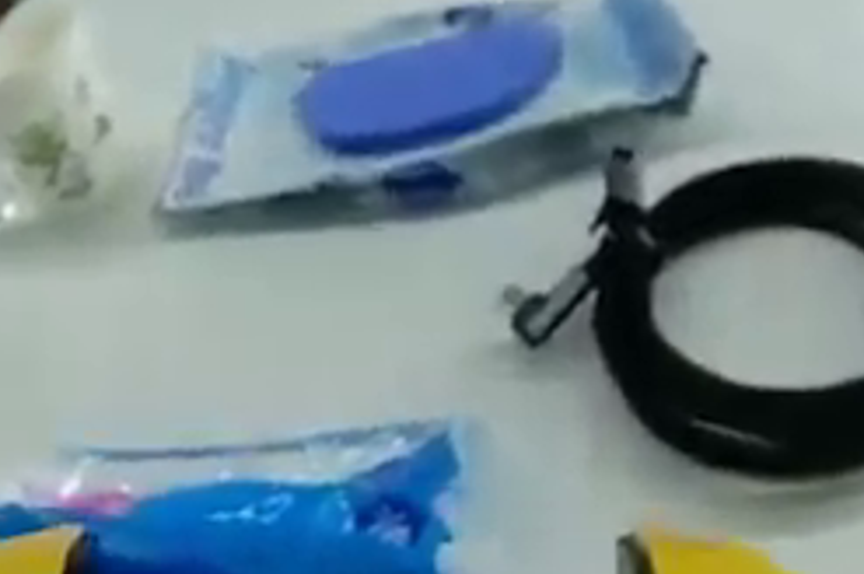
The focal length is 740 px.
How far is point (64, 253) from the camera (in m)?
0.310
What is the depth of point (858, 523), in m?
0.119
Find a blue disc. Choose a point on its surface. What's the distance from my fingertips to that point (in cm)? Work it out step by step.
Where the fingertips would meet: pixel (415, 520), depth ~ 12.8 cm
Blue disc: pixel (432, 92), depth ~ 27.9 cm
Ahead = object depth - fingertip depth = 27.9 - 12.8 = 15.1 cm
Right of the fingertips ~ 1.8 cm
Down from the fingertips ~ -10.3 cm
Distance = sqrt(ahead**2 + right**2 + down**2) = sqrt(15.1**2 + 1.8**2 + (-10.3)**2) = 18.4 cm
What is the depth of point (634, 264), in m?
0.175
